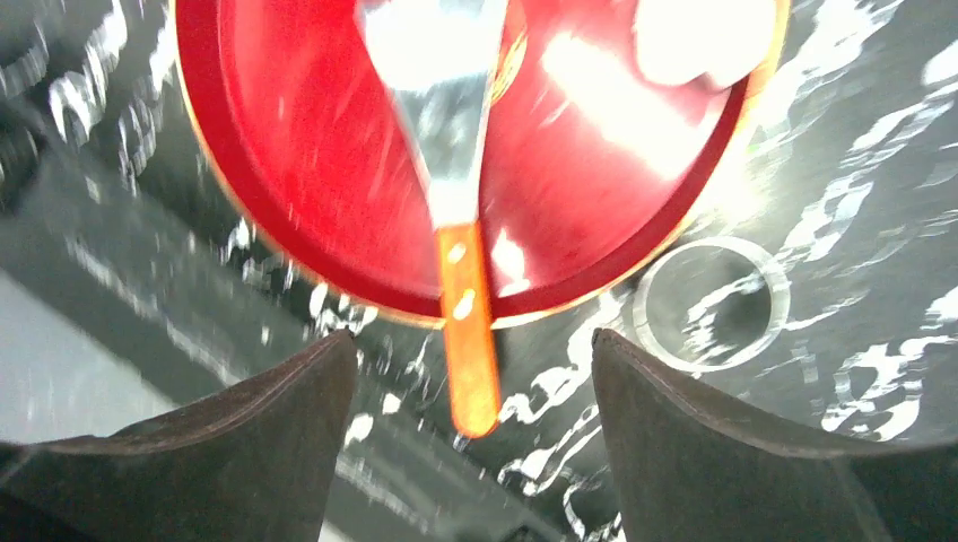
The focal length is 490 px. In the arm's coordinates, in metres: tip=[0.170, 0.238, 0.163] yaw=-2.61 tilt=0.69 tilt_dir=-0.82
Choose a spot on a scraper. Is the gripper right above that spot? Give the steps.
Scraper: at (434, 38)
Going straight down, the gripper lands at: (504, 257)
Gap right in the image ~ -0.038 m
Gap up in the image ~ 0.120 m
Image right, in the arm's axes = (cos(yaw), sin(yaw)) = (cos(-2.61), sin(-2.61)) = (-0.862, -0.507)
Image up, in the arm's axes = (-sin(yaw), cos(yaw)) = (0.507, -0.862)
Move = gap right * image right + gap up * image up = -0.038 * (-0.862, -0.507) + 0.120 * (0.507, -0.862) = (0.094, -0.084) m
Goal = tip + move = (0.170, 0.238) + (0.094, -0.084) = (0.264, 0.154) m
Length of the move = sqrt(0.094**2 + (-0.084)**2) = 0.126 m
Lined up (within 0.02 m)? 0.126 >= 0.02, so no
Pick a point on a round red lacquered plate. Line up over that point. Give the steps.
Round red lacquered plate: at (607, 143)
Going straight down, the gripper lands at: (504, 257)
Gap right in the image ~ 0.055 m
Gap up in the image ~ 0.064 m
Image right, in the arm's axes = (cos(yaw), sin(yaw)) = (cos(-2.61), sin(-2.61)) = (-0.862, -0.507)
Image up, in the arm's axes = (-sin(yaw), cos(yaw)) = (0.507, -0.862)
Move = gap right * image right + gap up * image up = 0.055 * (-0.862, -0.507) + 0.064 * (0.507, -0.862) = (-0.015, -0.083) m
Goal = tip + move = (0.170, 0.238) + (-0.015, -0.083) = (0.155, 0.155) m
Length of the move = sqrt((-0.015)**2 + (-0.083)**2) = 0.084 m
Lined up before moving (within 0.02 m)? 0.084 >= 0.02, so no
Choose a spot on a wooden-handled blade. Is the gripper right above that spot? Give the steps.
Wooden-handled blade: at (467, 332)
Going straight down, the gripper lands at: (504, 257)
Gap right in the image ~ -0.016 m
Gap up in the image ~ -0.035 m
Image right, in the arm's axes = (cos(yaw), sin(yaw)) = (cos(-2.61), sin(-2.61)) = (-0.862, -0.507)
Image up, in the arm's axes = (-sin(yaw), cos(yaw)) = (0.507, -0.862)
Move = gap right * image right + gap up * image up = -0.016 * (-0.862, -0.507) + (-0.035) * (0.507, -0.862) = (-0.004, 0.038) m
Goal = tip + move = (0.170, 0.238) + (-0.004, 0.038) = (0.166, 0.276) m
Length of the move = sqrt((-0.004)**2 + 0.038**2) = 0.038 m
Lined up (within 0.02 m)? 0.038 >= 0.02, so no
